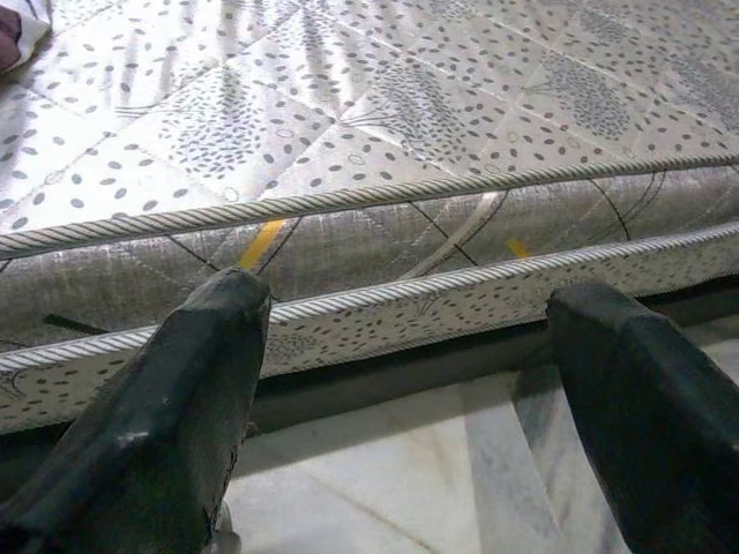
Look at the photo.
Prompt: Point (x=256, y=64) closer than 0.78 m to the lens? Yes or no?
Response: Yes

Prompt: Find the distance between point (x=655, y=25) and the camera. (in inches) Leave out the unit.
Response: 19.1

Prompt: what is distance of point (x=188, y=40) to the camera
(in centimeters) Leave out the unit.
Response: 34.7

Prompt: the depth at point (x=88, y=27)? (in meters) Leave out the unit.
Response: 0.334

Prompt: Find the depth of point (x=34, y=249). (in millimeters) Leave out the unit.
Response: 241

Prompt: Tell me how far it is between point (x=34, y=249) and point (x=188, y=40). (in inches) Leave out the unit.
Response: 7.7

